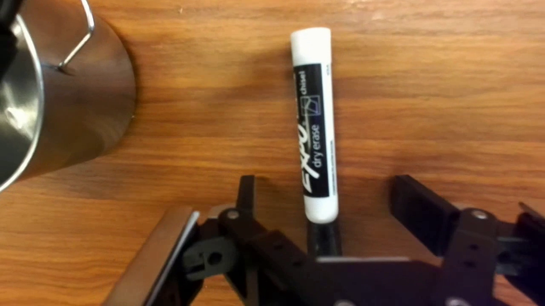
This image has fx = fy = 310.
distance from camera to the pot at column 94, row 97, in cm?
14.5
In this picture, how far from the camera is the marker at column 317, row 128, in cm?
16.0
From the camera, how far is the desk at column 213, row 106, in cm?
18.3
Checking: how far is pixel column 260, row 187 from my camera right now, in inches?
7.4
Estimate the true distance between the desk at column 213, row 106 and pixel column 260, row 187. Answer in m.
0.056
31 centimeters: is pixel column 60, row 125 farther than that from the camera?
No
